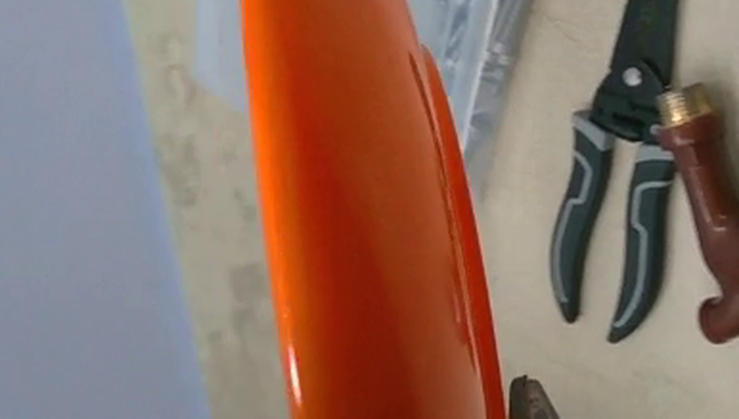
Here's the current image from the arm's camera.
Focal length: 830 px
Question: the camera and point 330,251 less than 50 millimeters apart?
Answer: no

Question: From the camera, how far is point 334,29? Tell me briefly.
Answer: Roughly 71 millimeters from the viewpoint.

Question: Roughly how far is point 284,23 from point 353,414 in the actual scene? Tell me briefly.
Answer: approx 32 millimeters

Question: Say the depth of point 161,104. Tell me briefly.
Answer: Roughly 649 millimeters.

